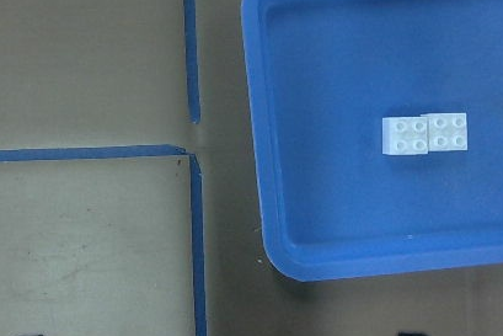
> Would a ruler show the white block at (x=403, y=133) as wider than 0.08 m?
no
